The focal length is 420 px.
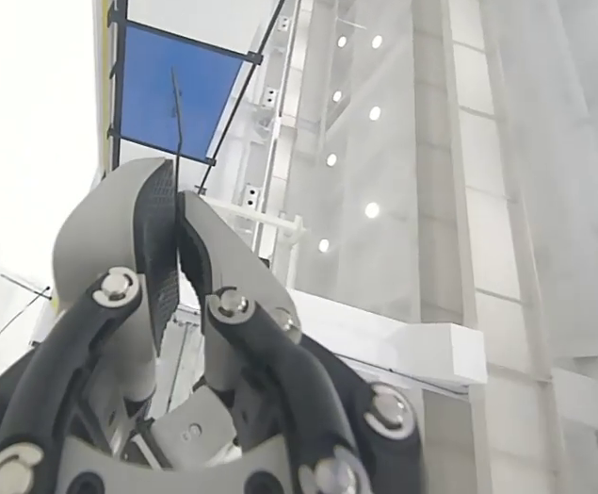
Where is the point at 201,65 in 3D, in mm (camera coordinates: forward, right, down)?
(1920, -473, -898)

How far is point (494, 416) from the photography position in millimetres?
3293

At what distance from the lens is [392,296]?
4.124 m

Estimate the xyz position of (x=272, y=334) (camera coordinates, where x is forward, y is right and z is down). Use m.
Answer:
(0.088, -0.007, 0.016)

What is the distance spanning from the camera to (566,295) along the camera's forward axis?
138.74 inches

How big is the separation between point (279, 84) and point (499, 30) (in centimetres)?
223.7

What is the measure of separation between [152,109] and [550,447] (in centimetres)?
315.4

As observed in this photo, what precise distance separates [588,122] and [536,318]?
4.618 feet

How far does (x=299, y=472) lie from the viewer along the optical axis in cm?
6.7

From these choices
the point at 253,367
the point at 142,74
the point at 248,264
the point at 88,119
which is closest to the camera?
the point at 253,367

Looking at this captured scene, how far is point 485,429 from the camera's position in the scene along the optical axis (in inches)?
128.15

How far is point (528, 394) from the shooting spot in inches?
135.29

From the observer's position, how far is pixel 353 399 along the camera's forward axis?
0.273ft

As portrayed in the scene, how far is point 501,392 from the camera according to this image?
3.356 metres

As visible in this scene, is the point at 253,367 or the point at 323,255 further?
the point at 323,255

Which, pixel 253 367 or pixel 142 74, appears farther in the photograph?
pixel 142 74

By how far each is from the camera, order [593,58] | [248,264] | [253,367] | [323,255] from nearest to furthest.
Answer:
[253,367] < [248,264] < [593,58] < [323,255]

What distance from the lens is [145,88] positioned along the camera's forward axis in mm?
2039

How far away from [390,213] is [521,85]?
4.747 ft

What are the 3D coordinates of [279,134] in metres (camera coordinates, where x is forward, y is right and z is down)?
(5.215, -0.271, -1.410)

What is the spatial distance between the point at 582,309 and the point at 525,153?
1190mm

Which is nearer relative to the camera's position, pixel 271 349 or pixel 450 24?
pixel 271 349

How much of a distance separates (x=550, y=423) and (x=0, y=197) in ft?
11.999
